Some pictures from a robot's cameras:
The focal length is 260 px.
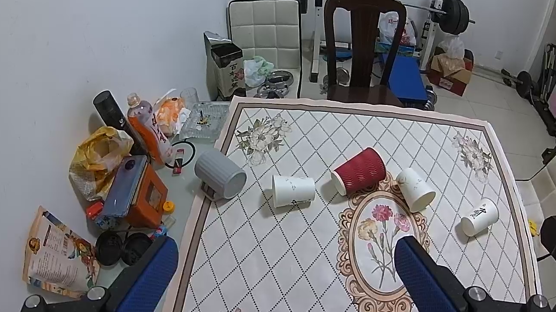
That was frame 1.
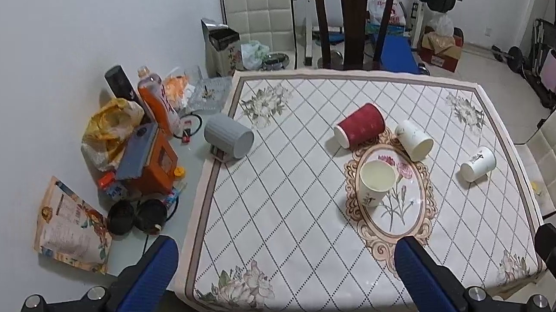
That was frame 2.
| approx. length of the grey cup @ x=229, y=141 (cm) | 13 |
